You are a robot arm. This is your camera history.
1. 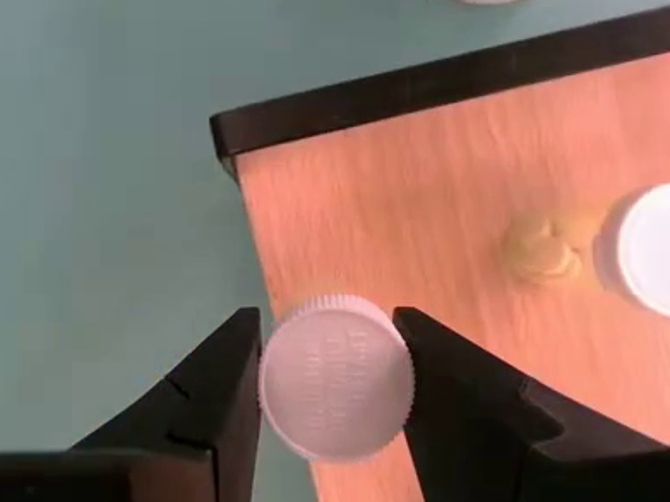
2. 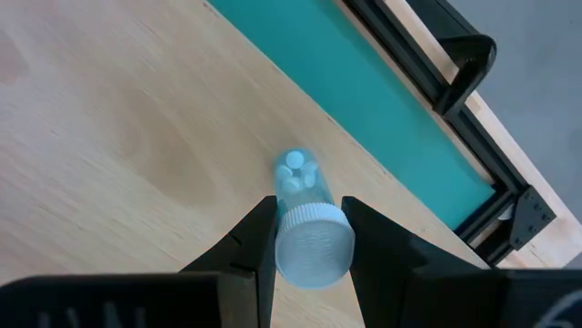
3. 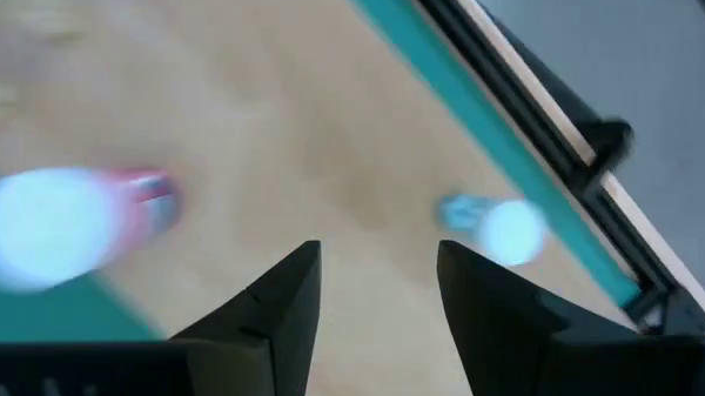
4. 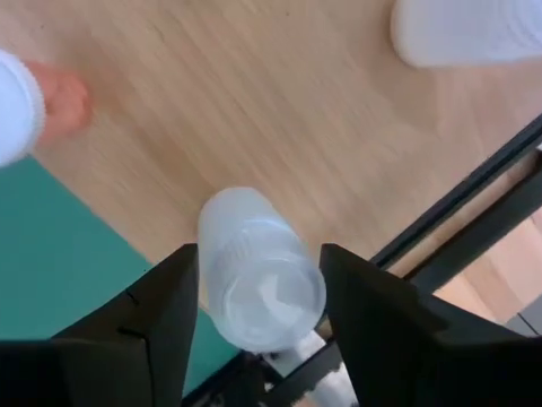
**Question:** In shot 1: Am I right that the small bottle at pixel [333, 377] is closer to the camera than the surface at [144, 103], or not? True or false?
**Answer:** True.

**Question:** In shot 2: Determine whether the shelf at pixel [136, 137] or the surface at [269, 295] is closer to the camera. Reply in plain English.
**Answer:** Looking at the shelf at pixel [136, 137] and the surface at [269, 295], the camera sits closer to the surface at [269, 295].

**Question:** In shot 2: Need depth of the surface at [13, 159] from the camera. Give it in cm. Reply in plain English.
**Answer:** In camera coordinates, the surface at [13, 159] has a depth of 13.2 cm.

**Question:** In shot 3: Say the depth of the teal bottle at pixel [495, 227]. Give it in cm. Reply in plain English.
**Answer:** The teal bottle at pixel [495, 227] sits 15.5 cm from the camera.

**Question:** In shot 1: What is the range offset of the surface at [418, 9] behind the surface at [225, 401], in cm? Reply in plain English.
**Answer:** Seen from the camera, the surface at [418, 9] lies further off than the surface at [225, 401] by about 24.8 cm.

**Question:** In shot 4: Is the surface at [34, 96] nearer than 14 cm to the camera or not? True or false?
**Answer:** True.

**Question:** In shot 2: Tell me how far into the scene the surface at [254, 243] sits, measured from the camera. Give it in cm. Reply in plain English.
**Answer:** In camera coordinates, the surface at [254, 243] has a depth of 7.0 cm.

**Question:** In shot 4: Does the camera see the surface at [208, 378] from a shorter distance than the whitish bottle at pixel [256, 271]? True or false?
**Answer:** False.

